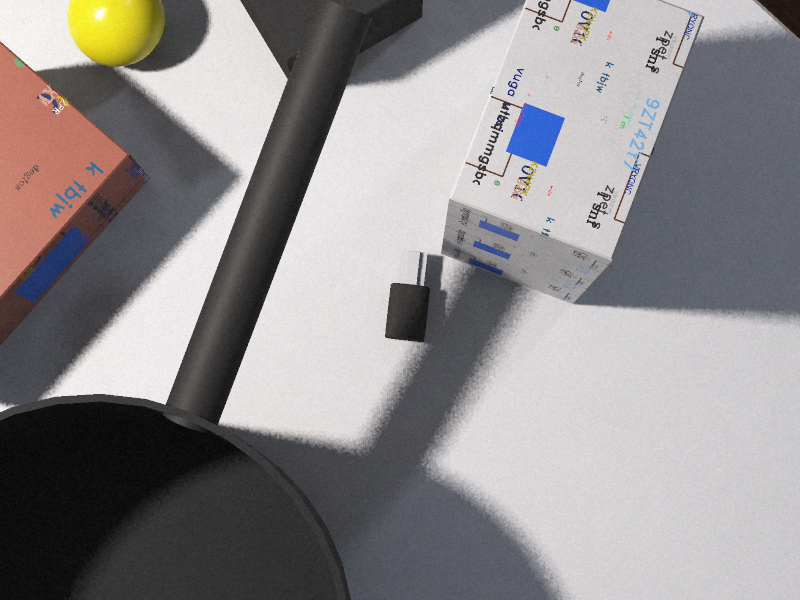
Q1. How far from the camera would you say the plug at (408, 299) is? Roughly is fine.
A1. About 0.86 m

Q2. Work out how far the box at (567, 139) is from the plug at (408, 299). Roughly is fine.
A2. About 0.17 m

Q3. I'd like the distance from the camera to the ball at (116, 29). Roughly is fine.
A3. About 0.84 m

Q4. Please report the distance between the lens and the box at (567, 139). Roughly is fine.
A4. About 0.70 m

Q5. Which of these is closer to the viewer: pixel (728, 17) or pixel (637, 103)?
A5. Pixel (637, 103)

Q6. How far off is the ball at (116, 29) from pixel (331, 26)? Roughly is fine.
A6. About 0.14 m

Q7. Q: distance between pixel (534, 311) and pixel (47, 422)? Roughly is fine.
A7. About 0.22 m

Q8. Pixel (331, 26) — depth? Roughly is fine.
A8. About 0.73 m

